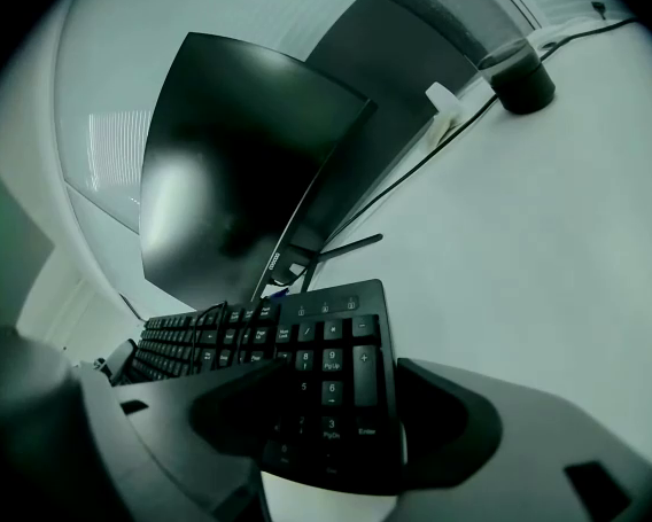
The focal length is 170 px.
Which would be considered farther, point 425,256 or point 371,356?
point 425,256

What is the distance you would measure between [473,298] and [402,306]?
6.9 cm

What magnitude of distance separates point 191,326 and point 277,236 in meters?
0.20

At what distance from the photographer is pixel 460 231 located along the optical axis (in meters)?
0.13

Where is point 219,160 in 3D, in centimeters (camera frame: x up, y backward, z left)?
(16.6, -24.3, 17.4)

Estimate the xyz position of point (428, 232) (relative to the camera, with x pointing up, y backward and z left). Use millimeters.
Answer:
(32, -166, -108)

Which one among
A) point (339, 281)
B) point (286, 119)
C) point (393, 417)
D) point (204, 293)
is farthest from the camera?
point (204, 293)

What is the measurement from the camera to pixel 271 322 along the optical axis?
114 mm

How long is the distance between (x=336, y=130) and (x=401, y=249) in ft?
0.61

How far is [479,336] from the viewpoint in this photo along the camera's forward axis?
84 millimetres

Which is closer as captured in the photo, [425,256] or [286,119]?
[425,256]

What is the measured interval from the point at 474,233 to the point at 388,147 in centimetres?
25.4

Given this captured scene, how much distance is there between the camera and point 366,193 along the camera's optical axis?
0.35 metres

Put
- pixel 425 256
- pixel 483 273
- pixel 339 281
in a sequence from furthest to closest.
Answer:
pixel 339 281
pixel 425 256
pixel 483 273

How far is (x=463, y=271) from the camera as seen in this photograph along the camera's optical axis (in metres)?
0.12

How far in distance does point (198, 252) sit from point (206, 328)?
11.22 inches

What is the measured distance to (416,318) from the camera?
13.7 centimetres

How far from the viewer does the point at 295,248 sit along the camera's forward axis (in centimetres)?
40.6

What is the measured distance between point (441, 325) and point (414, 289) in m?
0.05

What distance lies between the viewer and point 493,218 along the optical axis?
0.10 metres

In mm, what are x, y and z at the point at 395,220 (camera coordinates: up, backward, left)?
(57, -230, -97)

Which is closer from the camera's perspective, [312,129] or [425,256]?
[425,256]

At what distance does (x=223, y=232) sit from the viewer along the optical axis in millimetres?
311
